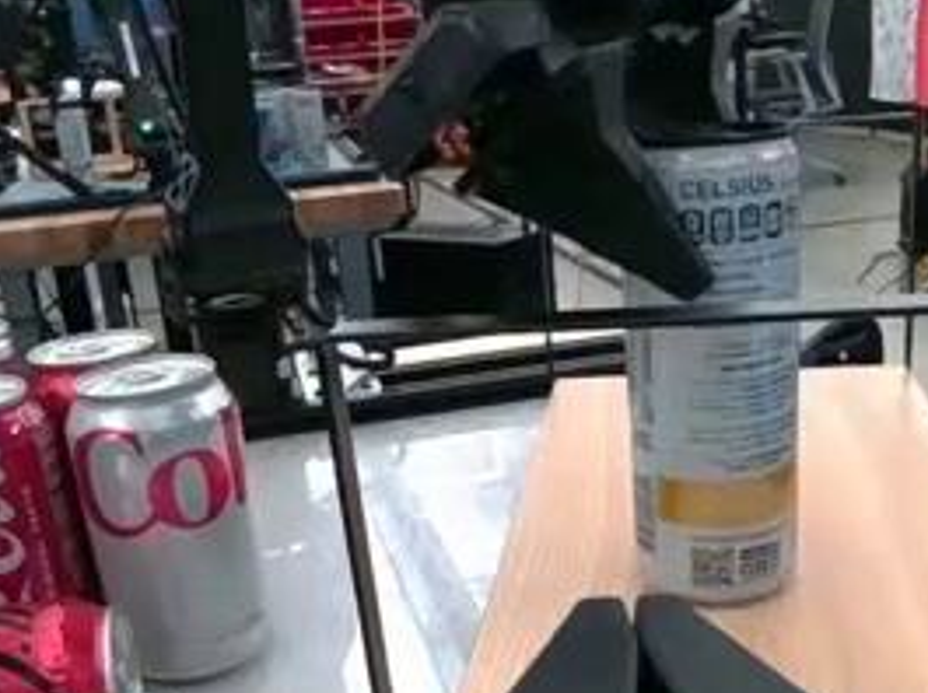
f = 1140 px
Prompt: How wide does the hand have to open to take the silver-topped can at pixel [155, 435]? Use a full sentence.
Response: The breadth of the silver-topped can at pixel [155, 435] is about 6.0 cm.

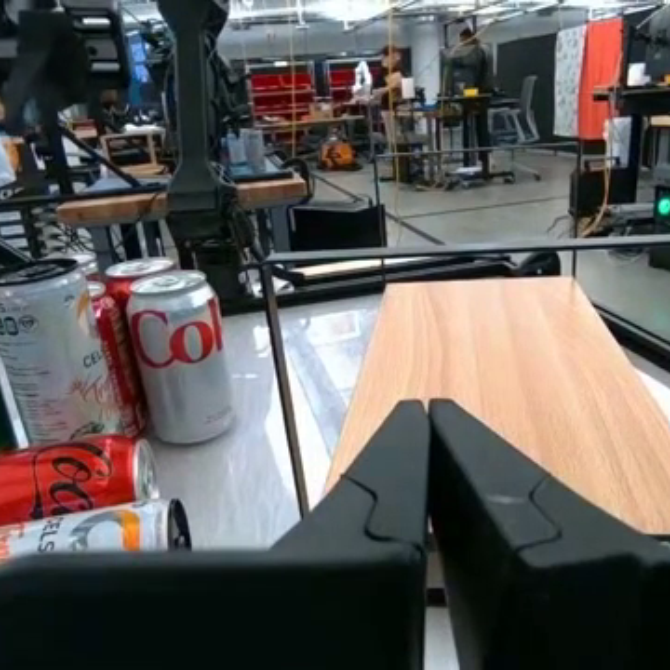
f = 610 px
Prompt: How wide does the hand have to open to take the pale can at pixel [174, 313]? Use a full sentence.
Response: The breadth of the pale can at pixel [174, 313] is about 6.1 cm.

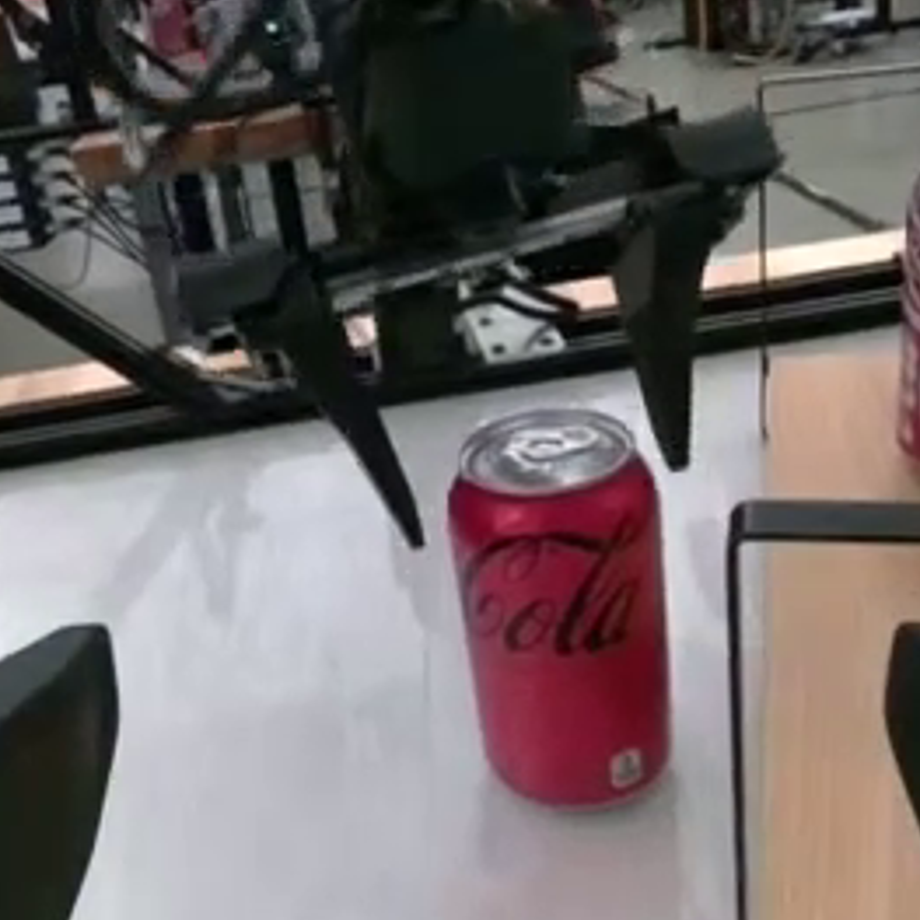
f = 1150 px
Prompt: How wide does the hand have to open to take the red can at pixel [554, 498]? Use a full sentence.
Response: The breadth of the red can at pixel [554, 498] is about 6.1 cm.

